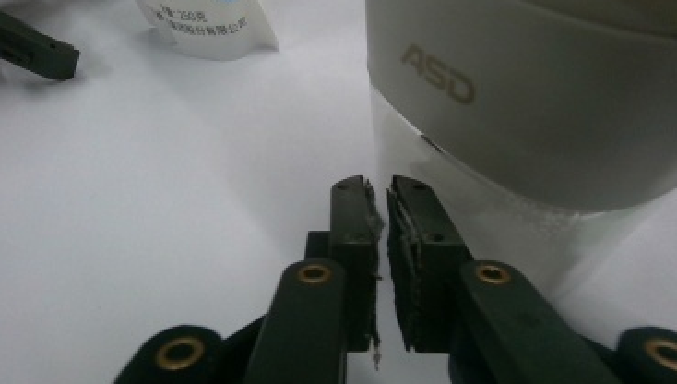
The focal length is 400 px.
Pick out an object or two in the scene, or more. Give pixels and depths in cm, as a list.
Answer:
- carton [203, 6]: 19.4 cm

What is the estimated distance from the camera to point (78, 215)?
0.171m

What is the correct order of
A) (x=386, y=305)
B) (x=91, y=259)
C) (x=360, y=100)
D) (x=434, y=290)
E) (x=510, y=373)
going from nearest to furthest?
(x=510, y=373), (x=434, y=290), (x=386, y=305), (x=91, y=259), (x=360, y=100)

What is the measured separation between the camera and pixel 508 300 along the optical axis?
6.4 cm

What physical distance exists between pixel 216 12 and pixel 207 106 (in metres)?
0.046

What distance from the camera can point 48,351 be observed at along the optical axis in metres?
0.139

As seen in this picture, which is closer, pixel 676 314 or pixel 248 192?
pixel 676 314

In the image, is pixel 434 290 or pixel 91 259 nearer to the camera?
pixel 434 290

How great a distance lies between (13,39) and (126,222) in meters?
0.118

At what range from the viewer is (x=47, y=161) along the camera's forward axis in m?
0.190

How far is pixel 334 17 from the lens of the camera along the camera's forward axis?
23.0 centimetres

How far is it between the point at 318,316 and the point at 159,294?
0.349 feet

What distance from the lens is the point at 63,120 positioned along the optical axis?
20.5 centimetres

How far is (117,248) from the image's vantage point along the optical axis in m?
0.160

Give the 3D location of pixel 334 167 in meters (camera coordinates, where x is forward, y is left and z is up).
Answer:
(0.170, 0.001, 0.011)

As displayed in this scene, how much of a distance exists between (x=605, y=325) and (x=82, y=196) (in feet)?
0.677

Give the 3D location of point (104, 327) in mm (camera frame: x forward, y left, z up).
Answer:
(142, 83, -48)

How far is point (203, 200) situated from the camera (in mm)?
168
